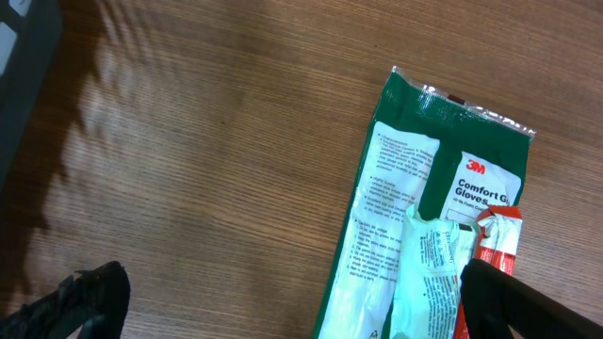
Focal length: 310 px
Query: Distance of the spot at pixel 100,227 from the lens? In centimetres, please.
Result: That's 20.9 centimetres.
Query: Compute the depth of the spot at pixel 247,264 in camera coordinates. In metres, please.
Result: Estimated at 0.219 metres.
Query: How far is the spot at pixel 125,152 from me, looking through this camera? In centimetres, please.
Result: I'd estimate 21.8 centimetres.
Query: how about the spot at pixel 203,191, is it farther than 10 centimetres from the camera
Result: yes
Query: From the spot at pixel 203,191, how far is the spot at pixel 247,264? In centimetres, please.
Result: Looks like 6.1 centimetres.
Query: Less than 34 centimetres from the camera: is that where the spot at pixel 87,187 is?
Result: yes
